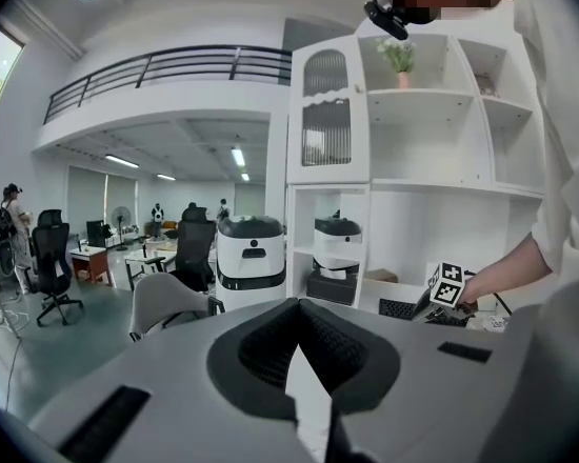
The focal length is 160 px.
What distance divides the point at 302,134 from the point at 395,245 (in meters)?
1.136

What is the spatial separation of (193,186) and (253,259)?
4.204 meters

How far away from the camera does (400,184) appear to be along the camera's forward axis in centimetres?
41.5

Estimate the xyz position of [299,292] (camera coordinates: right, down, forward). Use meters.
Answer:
(0.044, 0.273, 0.694)

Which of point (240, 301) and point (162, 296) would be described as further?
point (240, 301)

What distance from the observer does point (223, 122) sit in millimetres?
2166

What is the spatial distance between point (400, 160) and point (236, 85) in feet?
6.894

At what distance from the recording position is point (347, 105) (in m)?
0.427

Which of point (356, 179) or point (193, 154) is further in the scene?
point (193, 154)

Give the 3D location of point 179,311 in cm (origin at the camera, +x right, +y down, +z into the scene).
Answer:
(-66.8, 49.7, 81.7)

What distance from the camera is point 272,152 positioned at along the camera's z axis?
1.752 m

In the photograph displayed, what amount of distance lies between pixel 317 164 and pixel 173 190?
518.7 cm

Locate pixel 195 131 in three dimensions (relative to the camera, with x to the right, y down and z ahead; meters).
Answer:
(-1.724, -1.789, 2.333)

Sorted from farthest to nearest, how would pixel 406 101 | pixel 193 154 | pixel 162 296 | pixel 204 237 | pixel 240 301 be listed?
pixel 193 154, pixel 204 237, pixel 240 301, pixel 162 296, pixel 406 101

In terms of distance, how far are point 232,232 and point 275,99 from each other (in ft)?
5.712

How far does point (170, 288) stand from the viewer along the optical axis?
82.5cm

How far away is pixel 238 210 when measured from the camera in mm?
4267

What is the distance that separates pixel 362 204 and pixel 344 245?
1104 millimetres

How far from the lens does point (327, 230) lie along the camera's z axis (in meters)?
1.302

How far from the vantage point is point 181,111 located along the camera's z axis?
1433mm

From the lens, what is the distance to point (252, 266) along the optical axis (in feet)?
3.667

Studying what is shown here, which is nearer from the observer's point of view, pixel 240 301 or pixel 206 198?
pixel 240 301

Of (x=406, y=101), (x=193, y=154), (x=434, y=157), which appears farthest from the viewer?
(x=193, y=154)
